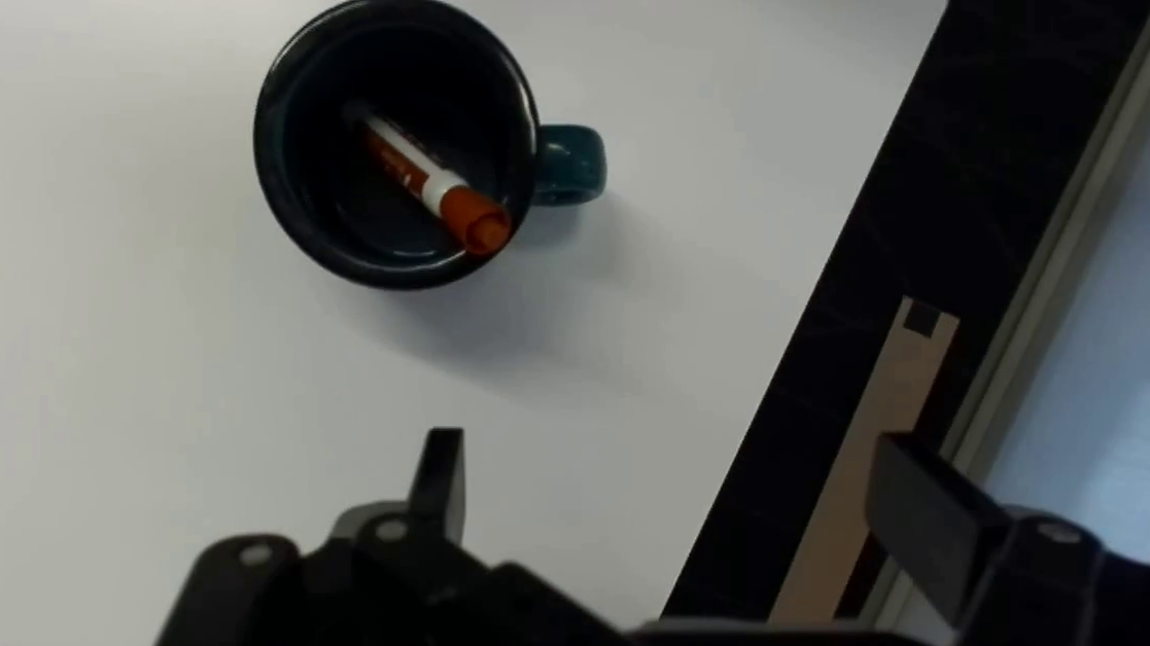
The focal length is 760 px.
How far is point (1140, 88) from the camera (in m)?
1.223
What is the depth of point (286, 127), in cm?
26.4
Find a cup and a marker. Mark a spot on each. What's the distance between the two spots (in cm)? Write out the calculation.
Cup: pixel (404, 55), depth ~ 29.1 cm
Marker: pixel (477, 219), depth ~ 25.5 cm
Difference in the image plane ~ 7.7 cm
Depth difference = 29.1 - 25.5 = 3.6 cm
Total distance = sqrt(difference in the image plane**2 + depth difference**2) = sqrt(7.7**2 + 3.6**2) = 8.5 cm
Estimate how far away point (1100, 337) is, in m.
1.133
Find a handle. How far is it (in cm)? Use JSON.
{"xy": [572, 155], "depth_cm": 28.7}
